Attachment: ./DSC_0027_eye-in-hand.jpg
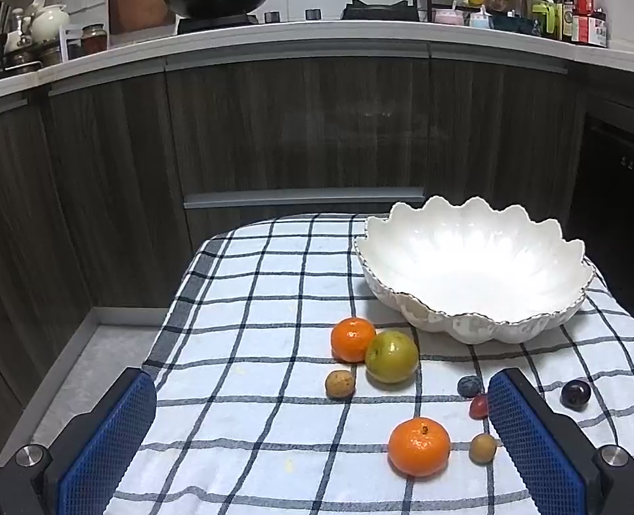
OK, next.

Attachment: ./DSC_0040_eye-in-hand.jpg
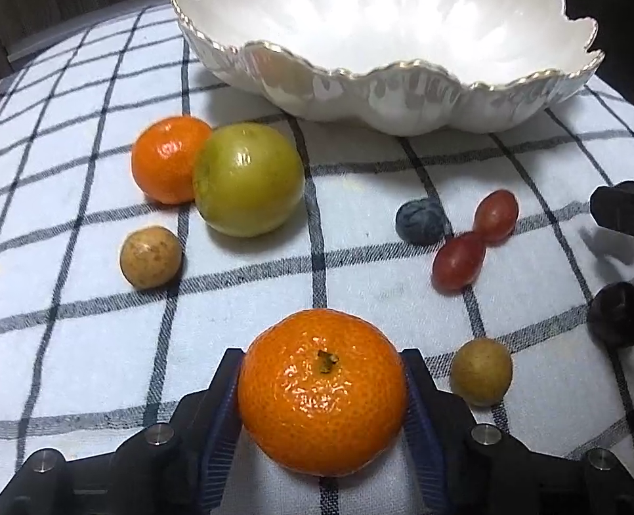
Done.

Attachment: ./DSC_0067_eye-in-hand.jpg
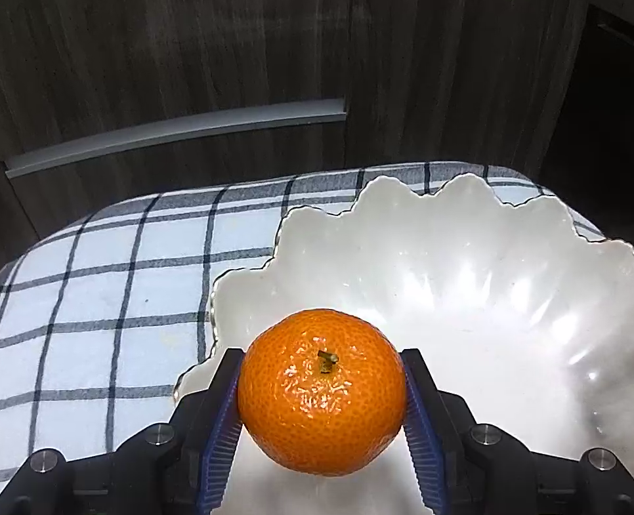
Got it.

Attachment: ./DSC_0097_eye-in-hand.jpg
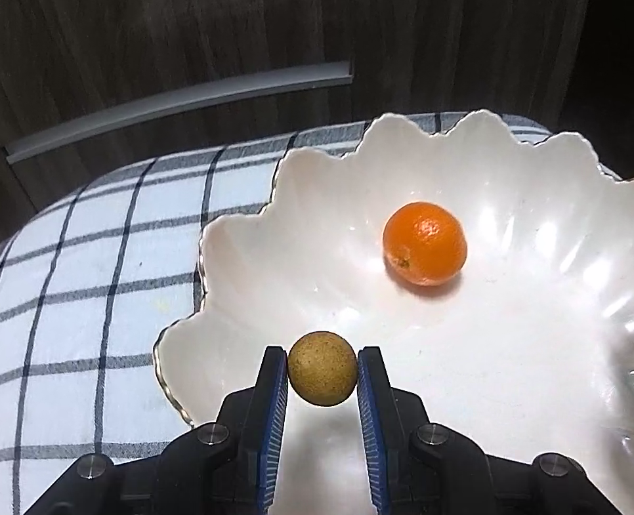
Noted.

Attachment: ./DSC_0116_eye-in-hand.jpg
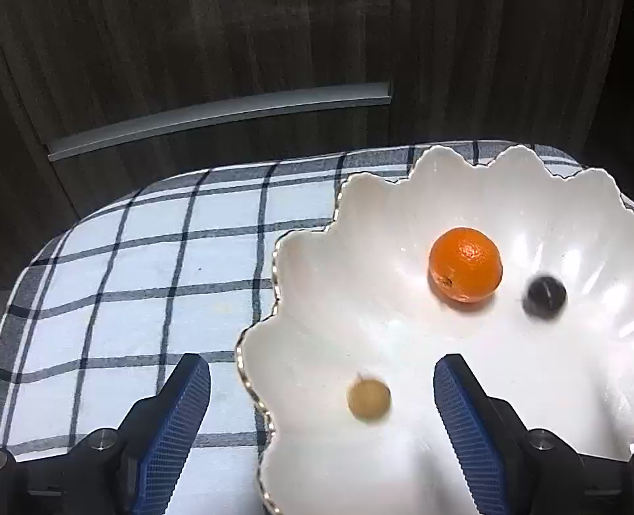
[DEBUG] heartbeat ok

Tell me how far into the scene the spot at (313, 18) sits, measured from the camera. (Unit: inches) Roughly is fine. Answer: 19 inches
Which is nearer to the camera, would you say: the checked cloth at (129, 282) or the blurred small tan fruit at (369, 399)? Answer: The blurred small tan fruit
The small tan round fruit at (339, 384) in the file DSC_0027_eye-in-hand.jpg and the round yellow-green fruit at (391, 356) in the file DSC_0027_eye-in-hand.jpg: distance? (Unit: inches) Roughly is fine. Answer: 2 inches
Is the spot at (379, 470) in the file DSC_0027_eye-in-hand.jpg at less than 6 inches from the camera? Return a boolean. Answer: False
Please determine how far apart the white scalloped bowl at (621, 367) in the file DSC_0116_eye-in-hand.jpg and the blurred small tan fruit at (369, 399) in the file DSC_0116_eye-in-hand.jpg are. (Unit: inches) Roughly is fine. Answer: 7 inches
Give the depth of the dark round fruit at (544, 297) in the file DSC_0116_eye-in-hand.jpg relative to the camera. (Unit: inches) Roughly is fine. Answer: 9 inches
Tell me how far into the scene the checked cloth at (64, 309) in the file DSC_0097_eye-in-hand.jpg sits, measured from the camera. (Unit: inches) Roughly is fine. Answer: 9 inches
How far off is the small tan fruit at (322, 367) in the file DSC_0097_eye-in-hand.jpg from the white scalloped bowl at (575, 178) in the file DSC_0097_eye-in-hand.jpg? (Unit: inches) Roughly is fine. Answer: 8 inches
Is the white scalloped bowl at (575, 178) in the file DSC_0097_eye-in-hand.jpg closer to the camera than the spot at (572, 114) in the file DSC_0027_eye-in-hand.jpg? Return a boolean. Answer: True
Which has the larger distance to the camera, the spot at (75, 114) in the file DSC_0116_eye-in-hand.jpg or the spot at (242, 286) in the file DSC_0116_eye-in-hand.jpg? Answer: The spot at (75, 114) in the file DSC_0116_eye-in-hand.jpg
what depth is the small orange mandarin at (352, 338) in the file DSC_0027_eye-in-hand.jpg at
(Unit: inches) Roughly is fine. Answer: 15 inches
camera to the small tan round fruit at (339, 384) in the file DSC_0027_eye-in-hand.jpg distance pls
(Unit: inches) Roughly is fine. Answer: 13 inches
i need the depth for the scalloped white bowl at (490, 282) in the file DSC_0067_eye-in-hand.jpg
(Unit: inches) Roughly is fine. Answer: 10 inches
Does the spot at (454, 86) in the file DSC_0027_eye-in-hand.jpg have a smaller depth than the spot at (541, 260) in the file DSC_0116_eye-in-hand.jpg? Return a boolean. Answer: False
